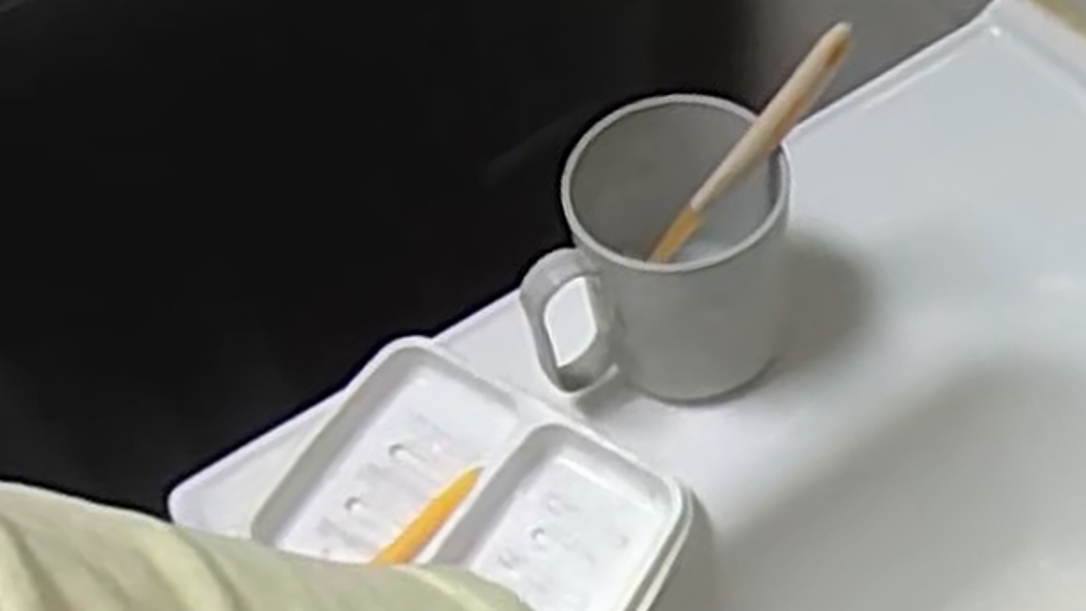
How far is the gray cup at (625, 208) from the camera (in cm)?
55.8
